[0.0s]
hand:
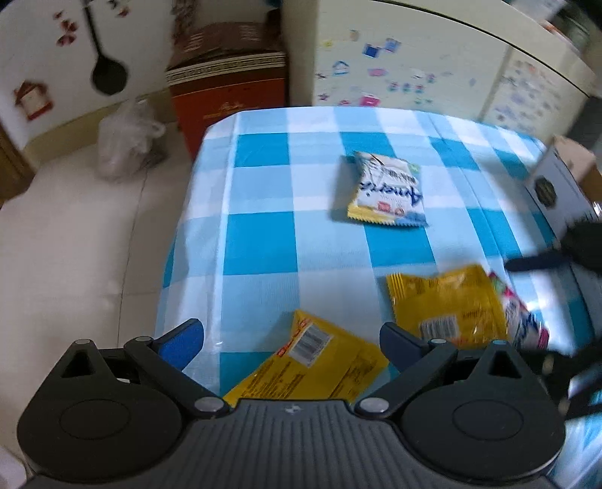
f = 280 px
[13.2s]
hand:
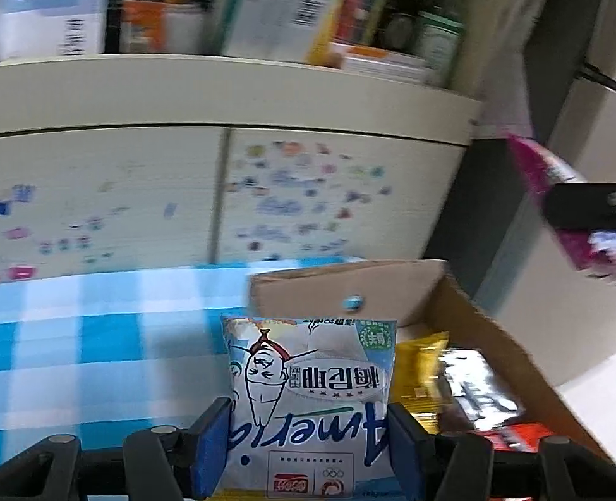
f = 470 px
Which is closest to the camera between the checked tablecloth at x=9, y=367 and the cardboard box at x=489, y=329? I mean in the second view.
checked tablecloth

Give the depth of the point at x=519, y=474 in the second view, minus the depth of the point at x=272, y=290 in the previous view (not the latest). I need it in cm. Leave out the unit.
-10.7

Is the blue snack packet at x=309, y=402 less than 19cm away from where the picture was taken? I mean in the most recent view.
Yep.

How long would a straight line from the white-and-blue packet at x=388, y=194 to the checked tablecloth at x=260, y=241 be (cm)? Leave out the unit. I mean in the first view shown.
10.8

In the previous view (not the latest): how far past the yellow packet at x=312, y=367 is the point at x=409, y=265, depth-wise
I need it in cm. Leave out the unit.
4.5

